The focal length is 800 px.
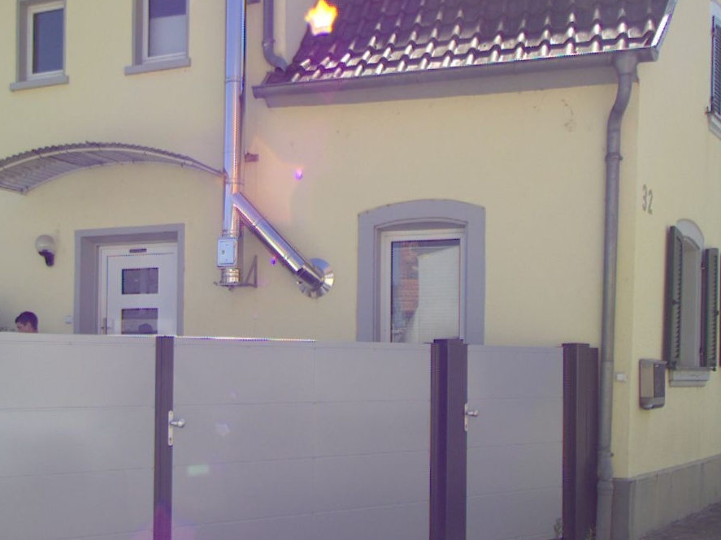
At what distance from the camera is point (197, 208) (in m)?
8.01

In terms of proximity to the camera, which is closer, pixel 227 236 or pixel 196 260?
pixel 227 236

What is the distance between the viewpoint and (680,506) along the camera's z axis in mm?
8046

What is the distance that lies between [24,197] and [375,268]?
13.1 feet

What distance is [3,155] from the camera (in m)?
7.68

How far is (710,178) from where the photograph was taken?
949 cm

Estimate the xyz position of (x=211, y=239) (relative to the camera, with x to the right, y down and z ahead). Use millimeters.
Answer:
(-1471, -292, 7819)

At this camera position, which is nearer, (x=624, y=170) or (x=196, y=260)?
(x=624, y=170)

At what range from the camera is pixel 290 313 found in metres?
7.71

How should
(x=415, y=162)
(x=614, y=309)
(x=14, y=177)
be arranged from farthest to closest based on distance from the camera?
(x=14, y=177)
(x=415, y=162)
(x=614, y=309)

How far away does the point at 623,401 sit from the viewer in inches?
276

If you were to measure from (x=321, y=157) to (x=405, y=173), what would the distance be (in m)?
0.82

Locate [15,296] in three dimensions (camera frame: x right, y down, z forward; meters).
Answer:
(-3.80, 0.27, 8.43)

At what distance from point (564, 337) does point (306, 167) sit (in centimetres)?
285

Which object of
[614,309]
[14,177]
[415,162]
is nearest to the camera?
[614,309]

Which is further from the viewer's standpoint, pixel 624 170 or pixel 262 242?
pixel 262 242

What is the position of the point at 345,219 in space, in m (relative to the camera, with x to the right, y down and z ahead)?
(-0.16, -0.45, 7.69)

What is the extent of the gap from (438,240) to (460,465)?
2381mm

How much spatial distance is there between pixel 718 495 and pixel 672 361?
194cm

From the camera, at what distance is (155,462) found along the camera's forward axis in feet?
14.8

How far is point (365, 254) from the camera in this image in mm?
7611

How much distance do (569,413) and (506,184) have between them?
1982mm

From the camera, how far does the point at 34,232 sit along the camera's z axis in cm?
845
